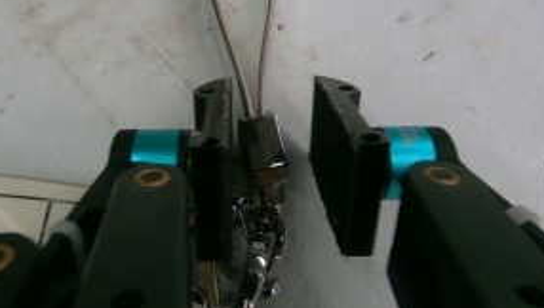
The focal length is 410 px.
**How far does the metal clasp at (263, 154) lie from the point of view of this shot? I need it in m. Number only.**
0.089

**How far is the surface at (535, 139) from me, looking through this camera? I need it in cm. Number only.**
11.7

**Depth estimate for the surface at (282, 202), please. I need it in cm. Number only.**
9.3

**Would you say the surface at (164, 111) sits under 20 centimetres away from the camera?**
Yep

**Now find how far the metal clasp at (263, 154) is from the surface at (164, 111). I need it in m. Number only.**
0.037

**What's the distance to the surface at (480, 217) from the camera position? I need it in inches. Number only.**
2.6

